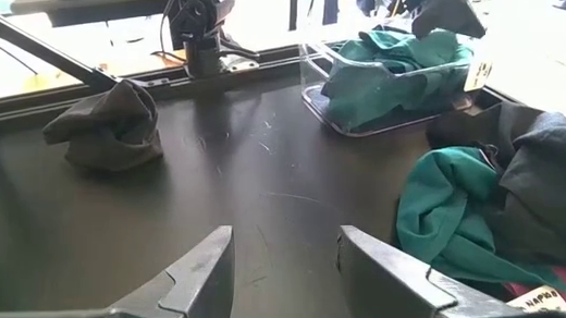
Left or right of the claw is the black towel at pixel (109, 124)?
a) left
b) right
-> a) left
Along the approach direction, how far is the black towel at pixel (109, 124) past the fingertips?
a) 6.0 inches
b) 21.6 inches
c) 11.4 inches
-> c) 11.4 inches
